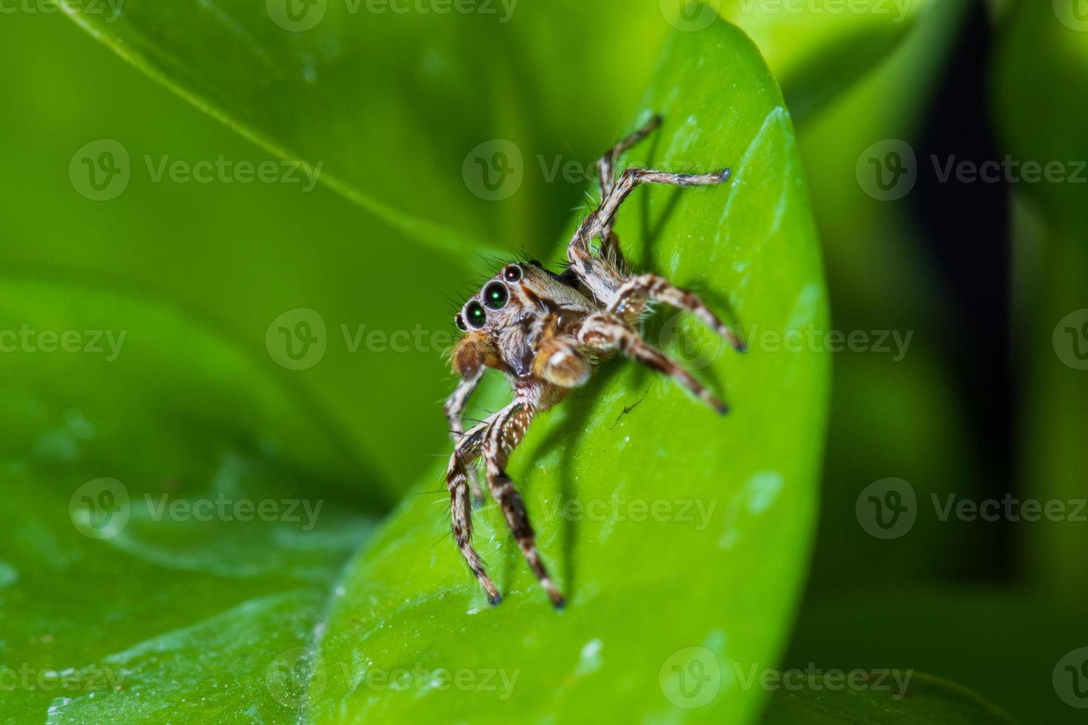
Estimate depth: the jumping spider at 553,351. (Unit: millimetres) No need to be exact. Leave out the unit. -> 43
